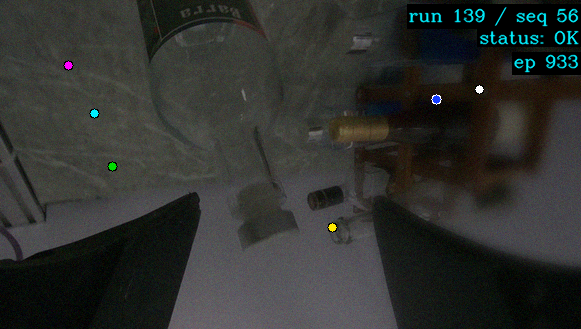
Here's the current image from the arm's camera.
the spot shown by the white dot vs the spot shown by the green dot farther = The spot shown by the green dot.
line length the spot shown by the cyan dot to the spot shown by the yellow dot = 31.2 cm.
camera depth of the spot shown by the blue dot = 37.0 cm.
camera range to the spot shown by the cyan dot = 34.7 cm.
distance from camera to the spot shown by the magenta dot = 28.7 cm.
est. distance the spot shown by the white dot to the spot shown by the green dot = 49.5 cm.
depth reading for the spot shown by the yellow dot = 35.3 cm.
